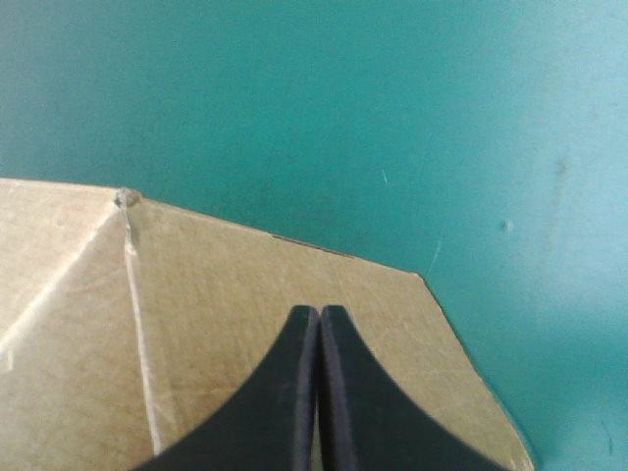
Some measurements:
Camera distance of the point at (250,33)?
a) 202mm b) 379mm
b
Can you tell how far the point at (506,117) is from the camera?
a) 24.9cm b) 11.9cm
a
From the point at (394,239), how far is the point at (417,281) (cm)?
2.8cm
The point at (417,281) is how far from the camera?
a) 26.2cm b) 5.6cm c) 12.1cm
a
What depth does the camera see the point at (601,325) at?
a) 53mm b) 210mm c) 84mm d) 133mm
b
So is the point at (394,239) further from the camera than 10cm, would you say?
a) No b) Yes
b
